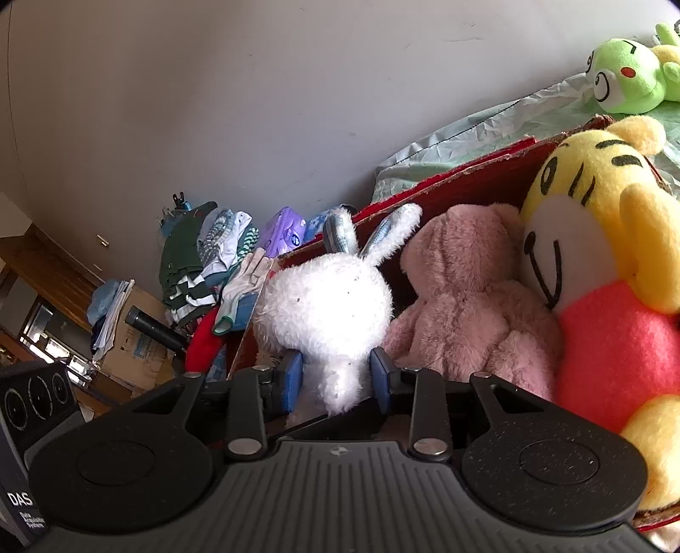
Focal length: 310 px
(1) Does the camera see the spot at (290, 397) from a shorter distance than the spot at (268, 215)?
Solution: yep
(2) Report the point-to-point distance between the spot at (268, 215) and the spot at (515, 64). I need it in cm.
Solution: 68.7 cm
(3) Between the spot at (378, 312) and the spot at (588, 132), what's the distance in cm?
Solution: 13.1 cm
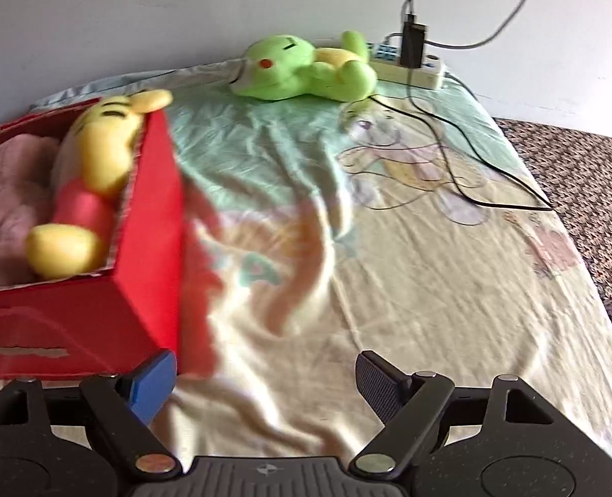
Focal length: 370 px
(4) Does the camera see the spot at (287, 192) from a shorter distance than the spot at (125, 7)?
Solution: yep
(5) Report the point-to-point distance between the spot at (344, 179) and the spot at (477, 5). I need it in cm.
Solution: 51.1 cm
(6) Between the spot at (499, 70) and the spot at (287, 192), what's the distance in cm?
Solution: 61.6 cm
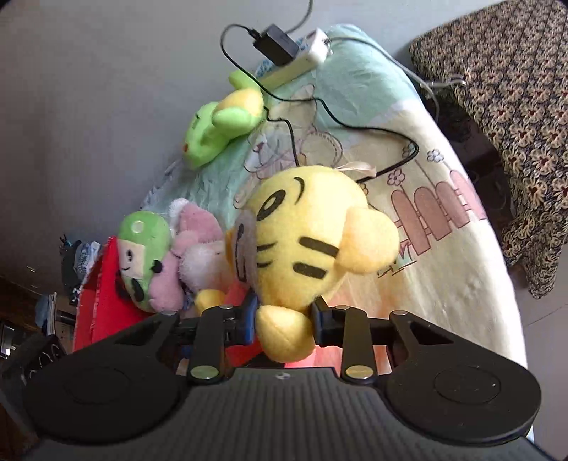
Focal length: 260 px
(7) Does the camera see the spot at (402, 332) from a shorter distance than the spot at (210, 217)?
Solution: yep
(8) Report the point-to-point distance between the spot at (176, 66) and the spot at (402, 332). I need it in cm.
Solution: 63.2 cm
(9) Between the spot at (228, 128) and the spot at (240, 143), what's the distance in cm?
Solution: 5.4 cm
